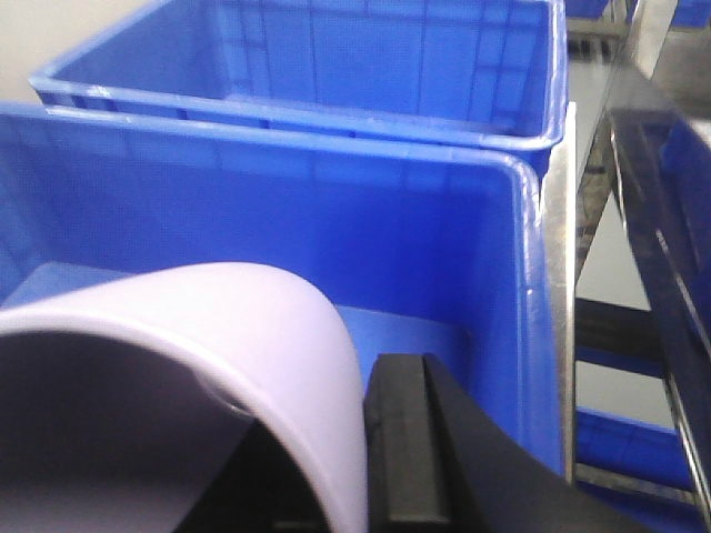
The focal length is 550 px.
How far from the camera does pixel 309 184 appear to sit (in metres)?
0.387

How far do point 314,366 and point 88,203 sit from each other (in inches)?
16.34

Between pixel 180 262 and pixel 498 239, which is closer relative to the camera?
pixel 498 239

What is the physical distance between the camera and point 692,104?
58.6 cm

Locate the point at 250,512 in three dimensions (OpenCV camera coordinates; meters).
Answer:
(-0.016, 0.041, 0.085)

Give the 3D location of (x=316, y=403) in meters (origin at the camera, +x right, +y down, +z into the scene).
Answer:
(-0.006, 0.024, 0.084)

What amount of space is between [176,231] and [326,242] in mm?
127

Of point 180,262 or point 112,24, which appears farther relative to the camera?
point 112,24

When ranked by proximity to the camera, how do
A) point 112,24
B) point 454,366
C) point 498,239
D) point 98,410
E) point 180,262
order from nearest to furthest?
point 98,410 < point 498,239 < point 454,366 < point 180,262 < point 112,24

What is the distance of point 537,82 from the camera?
0.504m

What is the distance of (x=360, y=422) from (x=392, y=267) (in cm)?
32.1

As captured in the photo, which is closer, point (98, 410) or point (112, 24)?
point (98, 410)

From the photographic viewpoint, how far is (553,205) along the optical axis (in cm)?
54.8

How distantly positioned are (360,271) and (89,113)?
0.757 feet

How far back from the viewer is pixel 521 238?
295 millimetres

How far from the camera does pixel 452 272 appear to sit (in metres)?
0.411

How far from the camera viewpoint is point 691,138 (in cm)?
33.8

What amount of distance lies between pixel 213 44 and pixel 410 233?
17.54 inches

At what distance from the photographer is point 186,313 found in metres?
0.080

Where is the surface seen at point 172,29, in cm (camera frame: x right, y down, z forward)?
(-20.4, -24.3, 61.6)

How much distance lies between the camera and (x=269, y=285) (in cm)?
11.8

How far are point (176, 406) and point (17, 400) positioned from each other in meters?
0.044

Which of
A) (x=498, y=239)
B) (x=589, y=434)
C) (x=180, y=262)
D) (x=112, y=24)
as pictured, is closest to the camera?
(x=498, y=239)
